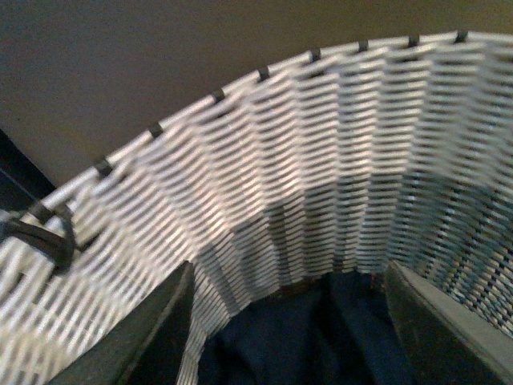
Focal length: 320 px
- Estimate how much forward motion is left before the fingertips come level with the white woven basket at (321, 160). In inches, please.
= 6.8
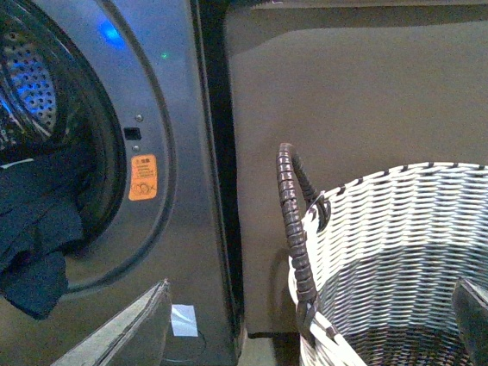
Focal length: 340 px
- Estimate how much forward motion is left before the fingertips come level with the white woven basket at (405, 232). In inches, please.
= 12.0
